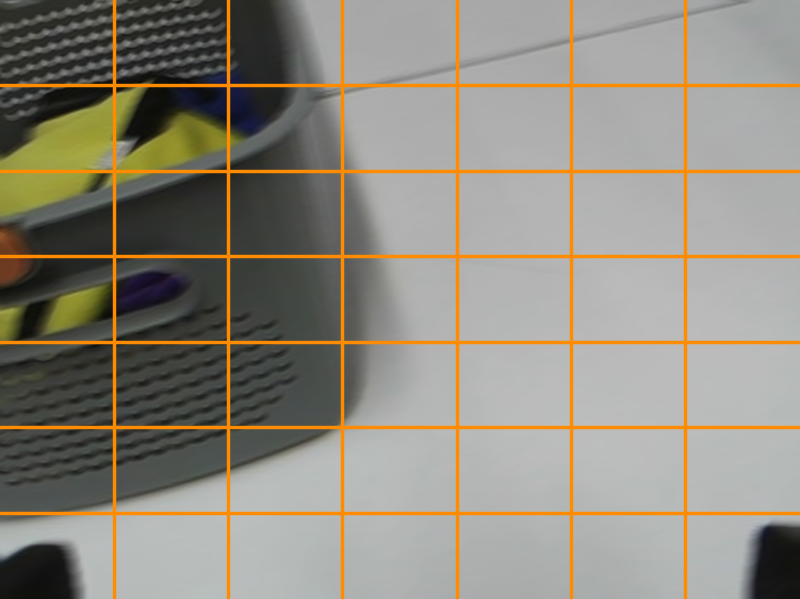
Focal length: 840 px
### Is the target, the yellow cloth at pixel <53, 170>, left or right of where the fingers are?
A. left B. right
A

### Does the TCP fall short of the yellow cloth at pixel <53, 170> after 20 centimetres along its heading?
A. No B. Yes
B

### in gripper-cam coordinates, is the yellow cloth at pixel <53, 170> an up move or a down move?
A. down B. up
B

